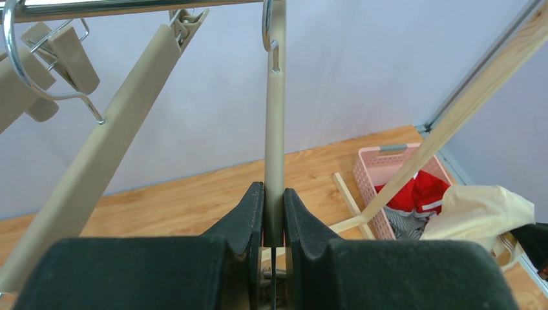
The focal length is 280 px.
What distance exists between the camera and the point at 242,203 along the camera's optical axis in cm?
11.3

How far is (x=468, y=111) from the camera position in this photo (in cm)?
34.6

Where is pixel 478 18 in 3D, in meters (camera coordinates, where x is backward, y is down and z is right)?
(-0.590, -0.299, 0.427)

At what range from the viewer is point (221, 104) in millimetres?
536

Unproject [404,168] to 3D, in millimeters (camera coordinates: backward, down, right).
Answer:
(-478, 18, 215)

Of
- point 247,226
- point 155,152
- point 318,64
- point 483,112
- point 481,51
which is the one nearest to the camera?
point 247,226

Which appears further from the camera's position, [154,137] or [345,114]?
[345,114]

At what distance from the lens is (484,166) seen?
2.604 ft

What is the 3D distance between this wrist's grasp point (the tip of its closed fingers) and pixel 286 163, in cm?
60.1

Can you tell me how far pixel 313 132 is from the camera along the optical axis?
0.73 metres

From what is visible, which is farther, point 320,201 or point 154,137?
point 320,201

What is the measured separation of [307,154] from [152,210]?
415 millimetres

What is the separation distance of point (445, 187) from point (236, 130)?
49.2 cm

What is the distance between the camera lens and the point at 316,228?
0.293 feet

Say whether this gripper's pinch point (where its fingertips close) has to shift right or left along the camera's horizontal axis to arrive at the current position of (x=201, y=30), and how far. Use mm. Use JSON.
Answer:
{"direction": "left", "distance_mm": 113}

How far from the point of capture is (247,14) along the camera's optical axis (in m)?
0.41

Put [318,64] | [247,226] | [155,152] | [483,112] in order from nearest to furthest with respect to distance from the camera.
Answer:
[247,226]
[318,64]
[155,152]
[483,112]

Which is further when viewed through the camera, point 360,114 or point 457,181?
point 457,181

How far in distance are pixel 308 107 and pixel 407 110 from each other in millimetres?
350

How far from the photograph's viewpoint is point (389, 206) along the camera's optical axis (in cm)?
65.9

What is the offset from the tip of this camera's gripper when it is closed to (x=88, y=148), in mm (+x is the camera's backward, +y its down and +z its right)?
(-12, -24, -111)

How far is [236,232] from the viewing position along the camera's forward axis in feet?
0.28

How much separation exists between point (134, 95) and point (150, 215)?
505 millimetres

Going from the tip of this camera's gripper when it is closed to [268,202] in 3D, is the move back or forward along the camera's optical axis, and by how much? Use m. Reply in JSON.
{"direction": "back", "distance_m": 0.023}

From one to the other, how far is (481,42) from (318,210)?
563 mm

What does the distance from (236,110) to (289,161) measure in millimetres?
243

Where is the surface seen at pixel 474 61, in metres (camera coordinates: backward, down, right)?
(-0.721, -0.252, 0.512)
